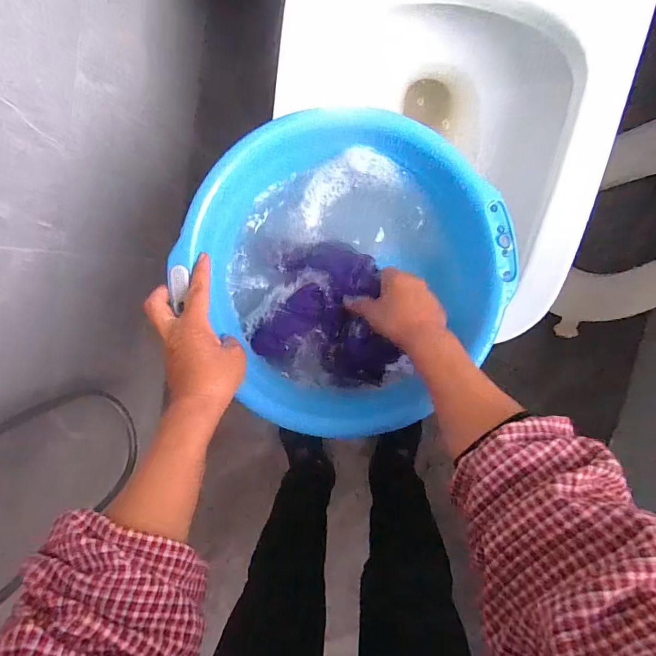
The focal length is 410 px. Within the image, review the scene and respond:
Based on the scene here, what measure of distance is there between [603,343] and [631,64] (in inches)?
24.65

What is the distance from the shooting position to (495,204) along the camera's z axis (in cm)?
41.1

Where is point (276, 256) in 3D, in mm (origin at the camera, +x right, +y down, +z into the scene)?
(-61, -85, 486)

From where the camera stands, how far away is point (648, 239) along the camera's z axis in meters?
0.809

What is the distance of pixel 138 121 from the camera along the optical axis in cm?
68.9

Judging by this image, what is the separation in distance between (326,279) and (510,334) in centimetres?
25.1

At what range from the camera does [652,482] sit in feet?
2.522

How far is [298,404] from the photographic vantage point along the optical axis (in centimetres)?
44.6

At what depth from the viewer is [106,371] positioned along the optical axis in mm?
723

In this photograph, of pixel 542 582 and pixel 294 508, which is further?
pixel 294 508

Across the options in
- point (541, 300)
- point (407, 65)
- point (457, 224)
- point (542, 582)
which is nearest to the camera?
point (542, 582)

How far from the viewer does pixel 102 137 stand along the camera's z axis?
609 millimetres

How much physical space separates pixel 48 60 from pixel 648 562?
0.699 meters

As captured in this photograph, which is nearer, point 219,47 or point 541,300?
point 541,300

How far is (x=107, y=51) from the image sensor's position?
0.573 metres

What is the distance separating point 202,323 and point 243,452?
704 millimetres

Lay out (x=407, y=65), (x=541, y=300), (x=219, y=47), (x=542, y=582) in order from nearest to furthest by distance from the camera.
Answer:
(x=542, y=582), (x=541, y=300), (x=407, y=65), (x=219, y=47)

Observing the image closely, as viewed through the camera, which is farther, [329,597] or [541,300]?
[329,597]

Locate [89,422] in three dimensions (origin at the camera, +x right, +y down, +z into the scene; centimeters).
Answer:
(-40.2, 16.0, 69.3)

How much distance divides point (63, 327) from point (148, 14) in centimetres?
50.8

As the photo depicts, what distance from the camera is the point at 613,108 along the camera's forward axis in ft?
1.505

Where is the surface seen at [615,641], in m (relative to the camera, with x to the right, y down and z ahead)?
(0.135, 0.147, 0.192)

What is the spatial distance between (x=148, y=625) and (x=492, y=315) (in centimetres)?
38.1
